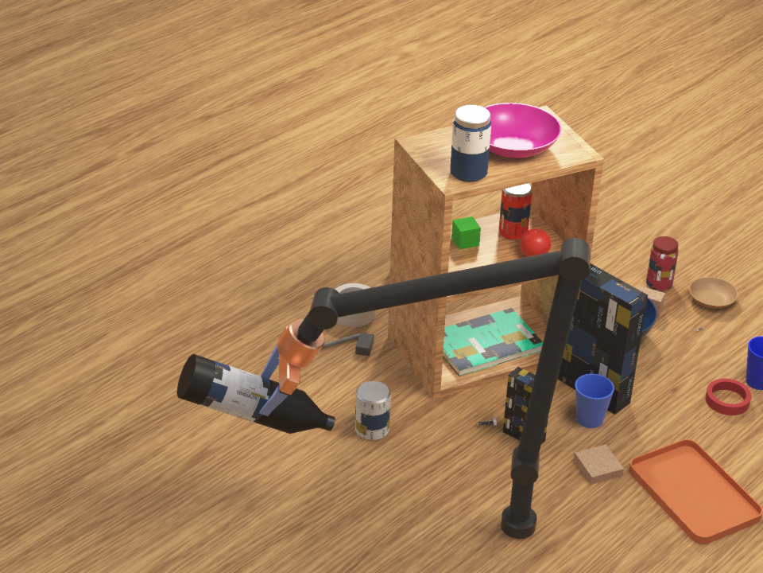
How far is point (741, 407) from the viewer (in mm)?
3240

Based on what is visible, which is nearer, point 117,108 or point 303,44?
point 117,108

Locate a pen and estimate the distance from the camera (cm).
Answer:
[341,341], 341.0 cm

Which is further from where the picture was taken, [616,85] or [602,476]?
[616,85]

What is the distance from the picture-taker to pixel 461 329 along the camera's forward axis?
3.413 meters

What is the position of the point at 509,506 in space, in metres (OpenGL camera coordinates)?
(0.257, -0.441, -2.955)

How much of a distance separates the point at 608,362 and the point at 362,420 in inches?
21.58

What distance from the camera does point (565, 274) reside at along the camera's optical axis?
8.344 ft

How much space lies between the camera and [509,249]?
3256 millimetres

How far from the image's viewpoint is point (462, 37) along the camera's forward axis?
4.674 m

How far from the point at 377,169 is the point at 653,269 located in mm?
857

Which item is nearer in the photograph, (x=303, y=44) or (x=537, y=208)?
(x=537, y=208)

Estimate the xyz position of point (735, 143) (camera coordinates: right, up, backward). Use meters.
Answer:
(1.006, 0.405, -4.189)

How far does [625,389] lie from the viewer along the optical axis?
3.218 metres

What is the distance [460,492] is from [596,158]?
747 mm

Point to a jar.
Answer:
(662, 263)

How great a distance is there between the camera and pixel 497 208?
388.8 cm

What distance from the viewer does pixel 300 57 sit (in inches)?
178.72

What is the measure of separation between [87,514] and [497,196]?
4.920 ft
